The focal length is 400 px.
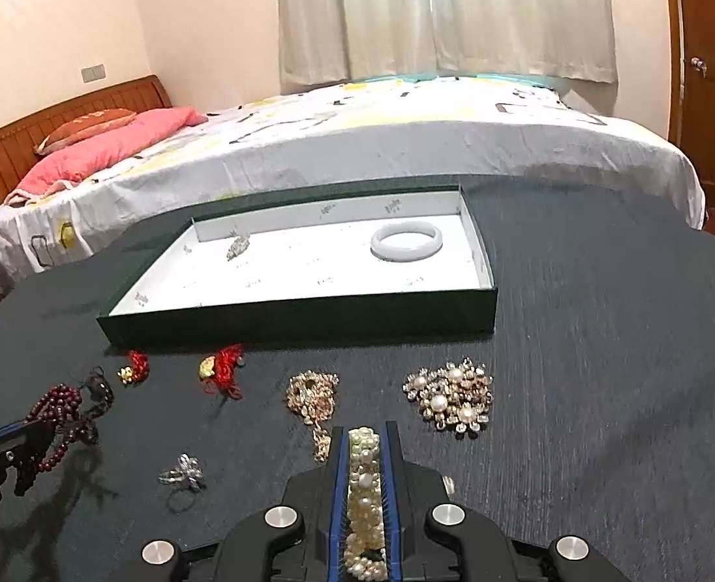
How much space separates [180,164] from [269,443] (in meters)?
0.69

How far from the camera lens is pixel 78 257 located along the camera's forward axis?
2.848 ft

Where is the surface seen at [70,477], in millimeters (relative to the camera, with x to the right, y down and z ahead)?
(-197, 118, 197)

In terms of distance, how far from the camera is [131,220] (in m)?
0.78

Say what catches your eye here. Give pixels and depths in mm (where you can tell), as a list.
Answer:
- pearl strand [365,490]
- pearl brooch [451,397]: 207 mm

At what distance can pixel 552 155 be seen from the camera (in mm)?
543

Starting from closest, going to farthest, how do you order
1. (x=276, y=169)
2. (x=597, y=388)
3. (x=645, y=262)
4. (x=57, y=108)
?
(x=597, y=388)
(x=645, y=262)
(x=276, y=169)
(x=57, y=108)

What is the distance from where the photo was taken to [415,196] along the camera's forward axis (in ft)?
1.40

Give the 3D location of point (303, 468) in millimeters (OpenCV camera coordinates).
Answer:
(-29, 92, 193)

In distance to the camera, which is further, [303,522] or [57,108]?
[57,108]

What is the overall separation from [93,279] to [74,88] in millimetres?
1808

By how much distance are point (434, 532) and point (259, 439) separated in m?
0.16

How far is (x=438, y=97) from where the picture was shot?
960mm

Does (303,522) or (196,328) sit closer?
(303,522)

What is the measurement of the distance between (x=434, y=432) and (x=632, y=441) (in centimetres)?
11.2

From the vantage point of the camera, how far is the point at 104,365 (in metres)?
0.30

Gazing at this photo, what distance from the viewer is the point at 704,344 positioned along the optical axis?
210 millimetres

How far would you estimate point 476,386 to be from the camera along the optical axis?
21.4 cm
